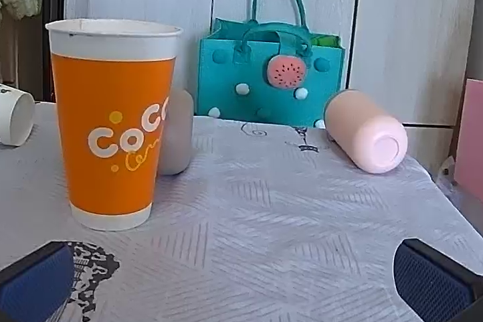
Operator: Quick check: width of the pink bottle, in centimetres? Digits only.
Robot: 5.5
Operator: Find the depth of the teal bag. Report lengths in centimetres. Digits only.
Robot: 100.0
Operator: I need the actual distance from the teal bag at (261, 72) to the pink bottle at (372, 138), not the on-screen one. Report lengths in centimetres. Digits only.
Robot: 56.1
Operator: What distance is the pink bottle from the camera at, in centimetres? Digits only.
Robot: 45.9
